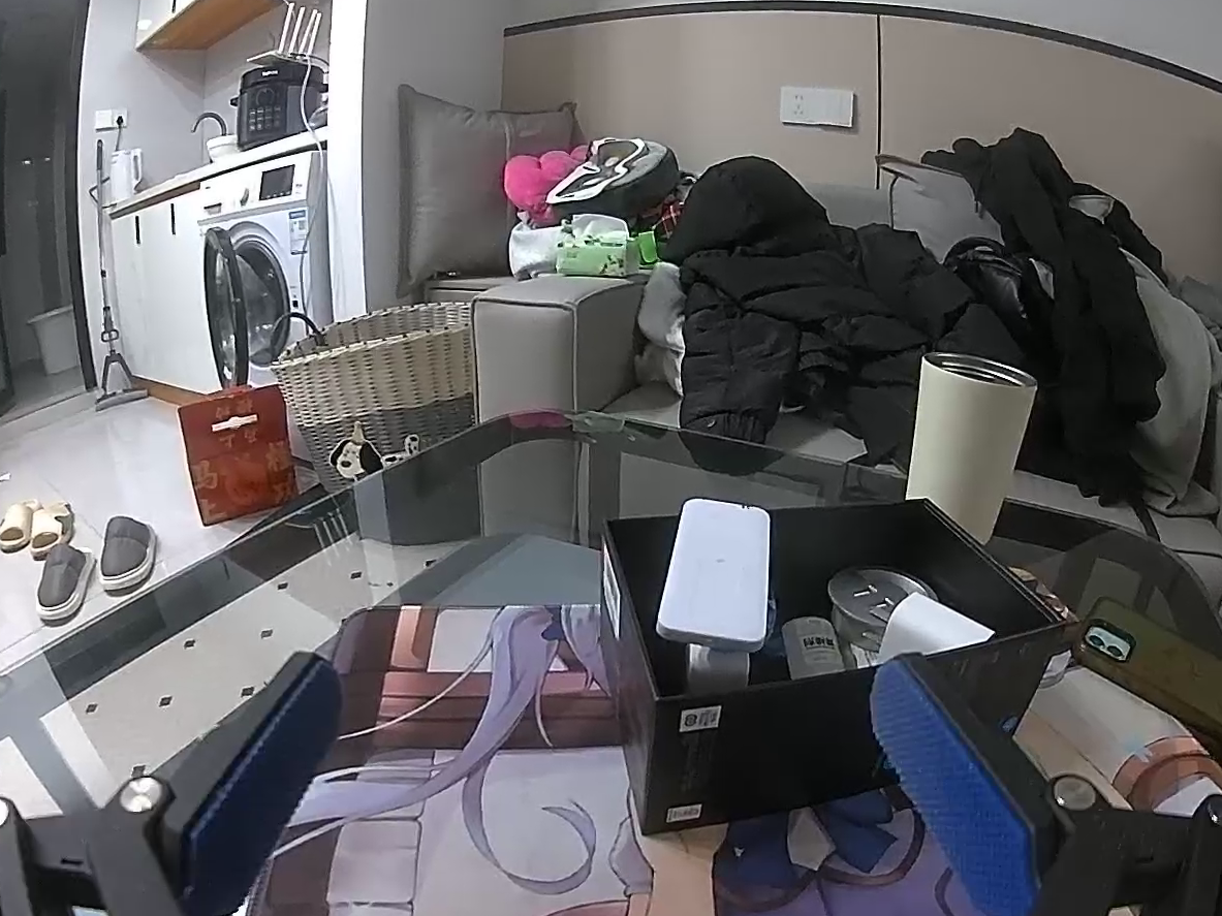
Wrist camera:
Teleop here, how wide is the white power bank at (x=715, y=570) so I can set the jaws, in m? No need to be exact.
0.04 meters
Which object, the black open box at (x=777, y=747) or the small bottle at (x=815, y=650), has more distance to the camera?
the small bottle
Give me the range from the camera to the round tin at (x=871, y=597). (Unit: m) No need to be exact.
0.29 meters
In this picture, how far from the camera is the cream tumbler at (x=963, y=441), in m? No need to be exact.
0.36 meters
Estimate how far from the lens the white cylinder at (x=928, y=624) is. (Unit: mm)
232 millimeters
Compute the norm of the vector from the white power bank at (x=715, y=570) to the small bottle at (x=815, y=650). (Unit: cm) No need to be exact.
7 centimeters
